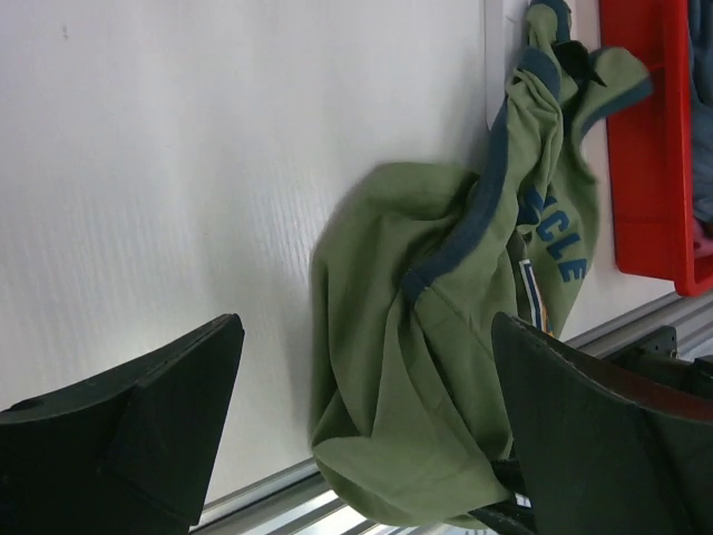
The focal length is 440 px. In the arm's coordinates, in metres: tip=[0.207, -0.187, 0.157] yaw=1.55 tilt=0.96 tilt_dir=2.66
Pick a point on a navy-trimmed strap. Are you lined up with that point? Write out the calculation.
Navy-trimmed strap: at (536, 61)
Going straight down, the gripper lands at: (247, 290)
Gap right in the image ~ 0.199 m
Gap up in the image ~ 0.161 m
Image right, in the arm's axes = (cos(yaw), sin(yaw)) = (cos(1.55), sin(1.55)) = (0.021, 1.000)
Image up, in the arm's axes = (-sin(yaw), cos(yaw)) = (-1.000, 0.021)
Move = gap right * image right + gap up * image up = 0.199 * (0.021, 1.000) + 0.161 * (-1.000, 0.021) = (-0.157, 0.202) m
Target = tip + move = (0.207, -0.187) + (-0.157, 0.202) = (0.050, 0.015) m
Length of the move = sqrt((-0.157)**2 + 0.202**2) = 0.256 m
Lined up (within 0.02 m)? 0.256 >= 0.02, so no
